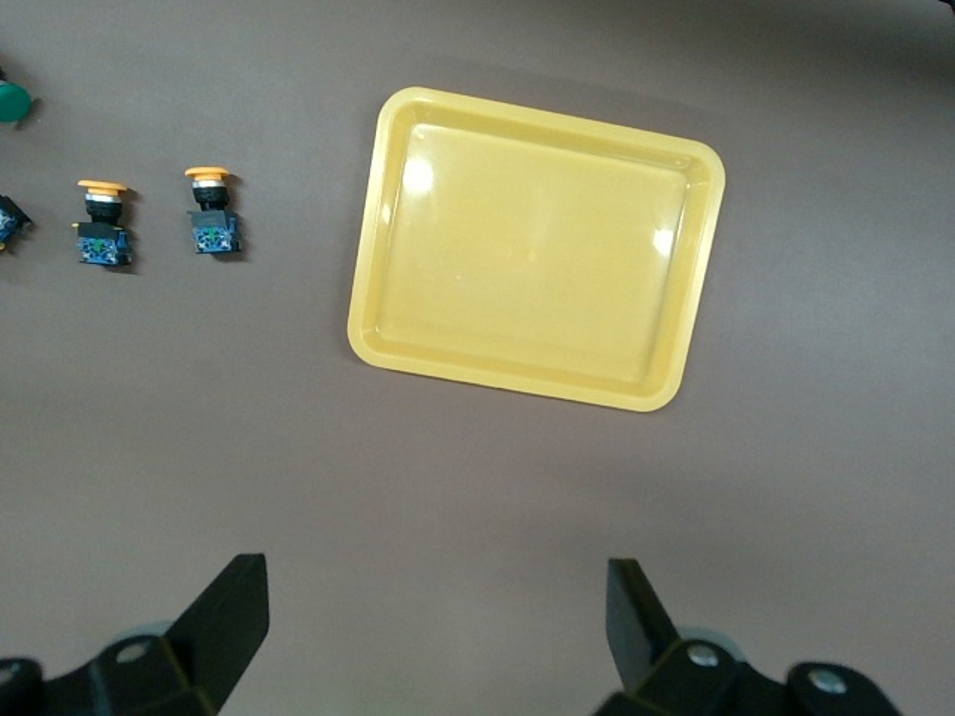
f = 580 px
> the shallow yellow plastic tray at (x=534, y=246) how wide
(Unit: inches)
13.1in.
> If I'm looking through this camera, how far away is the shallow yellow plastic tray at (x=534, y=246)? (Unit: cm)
57.7cm.
